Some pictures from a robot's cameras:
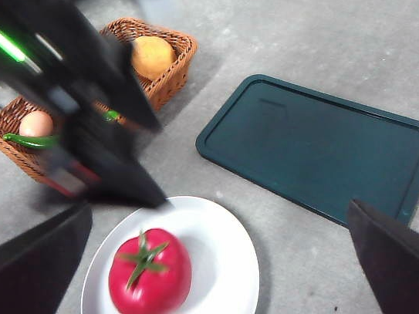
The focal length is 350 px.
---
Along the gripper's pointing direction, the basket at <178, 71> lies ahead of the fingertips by 15.0 inches.
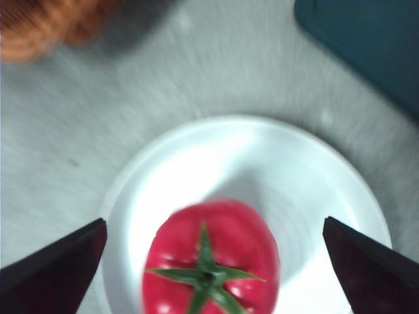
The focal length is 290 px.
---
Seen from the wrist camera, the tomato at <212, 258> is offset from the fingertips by 0.1 inches to the left.
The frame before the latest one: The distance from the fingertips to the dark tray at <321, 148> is 12.8 inches.
